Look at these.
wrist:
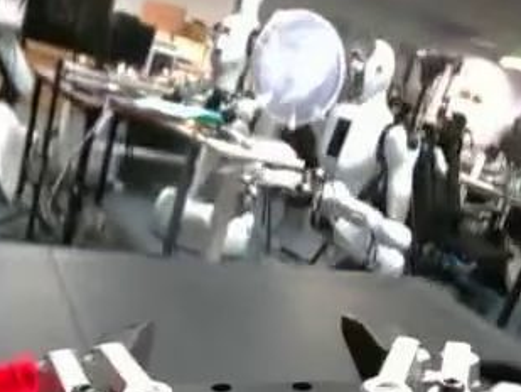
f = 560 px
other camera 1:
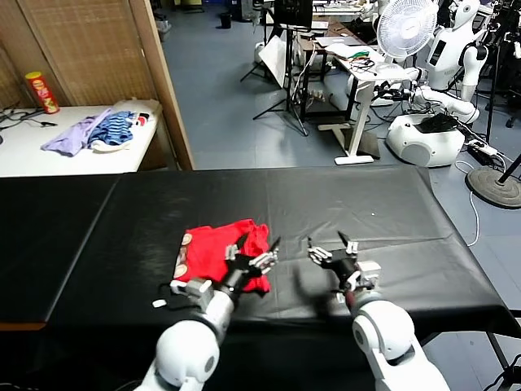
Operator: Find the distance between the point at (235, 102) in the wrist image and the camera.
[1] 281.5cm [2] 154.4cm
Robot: [1] 281.5cm
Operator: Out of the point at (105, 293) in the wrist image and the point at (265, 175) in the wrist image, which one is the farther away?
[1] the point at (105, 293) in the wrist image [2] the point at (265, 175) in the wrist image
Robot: [2] the point at (265, 175) in the wrist image
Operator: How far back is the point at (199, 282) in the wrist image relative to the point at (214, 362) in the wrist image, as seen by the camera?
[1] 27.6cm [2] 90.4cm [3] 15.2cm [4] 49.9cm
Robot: [3] 15.2cm
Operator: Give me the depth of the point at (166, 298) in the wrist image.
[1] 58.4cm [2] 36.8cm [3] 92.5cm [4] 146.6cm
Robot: [1] 58.4cm
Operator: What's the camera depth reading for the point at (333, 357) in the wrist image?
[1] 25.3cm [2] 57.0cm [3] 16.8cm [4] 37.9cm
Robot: [2] 57.0cm
